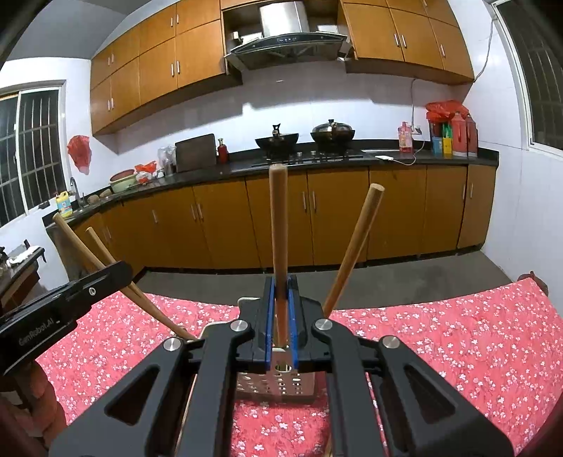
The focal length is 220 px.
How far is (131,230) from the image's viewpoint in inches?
61.42

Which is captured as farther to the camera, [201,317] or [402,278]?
[402,278]

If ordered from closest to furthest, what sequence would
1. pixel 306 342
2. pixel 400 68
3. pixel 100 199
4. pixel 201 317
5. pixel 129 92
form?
pixel 306 342
pixel 201 317
pixel 400 68
pixel 129 92
pixel 100 199

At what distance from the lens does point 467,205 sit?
115.0cm

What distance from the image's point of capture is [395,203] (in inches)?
48.77

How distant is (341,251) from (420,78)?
1.699 m

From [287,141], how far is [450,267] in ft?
4.961

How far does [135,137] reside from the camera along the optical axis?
1.806 m

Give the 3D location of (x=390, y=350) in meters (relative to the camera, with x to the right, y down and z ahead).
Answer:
(0.039, 0.043, 0.061)

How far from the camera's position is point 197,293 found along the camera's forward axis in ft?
4.737

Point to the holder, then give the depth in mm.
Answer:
[278, 387], 198 mm

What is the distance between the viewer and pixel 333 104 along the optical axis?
60.13 inches

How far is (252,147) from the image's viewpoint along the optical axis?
174.7 centimetres

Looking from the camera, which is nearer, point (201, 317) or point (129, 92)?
point (201, 317)

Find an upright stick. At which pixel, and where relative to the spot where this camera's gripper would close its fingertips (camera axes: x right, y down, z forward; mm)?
[280, 239], offset (-2, -32, -33)

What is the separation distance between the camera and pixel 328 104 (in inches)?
60.28

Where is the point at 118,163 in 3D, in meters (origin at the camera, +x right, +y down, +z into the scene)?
(-1.904, -0.752, 1.927)

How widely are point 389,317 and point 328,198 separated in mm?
1023

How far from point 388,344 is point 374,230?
4.573 feet

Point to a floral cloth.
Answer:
[457, 334]
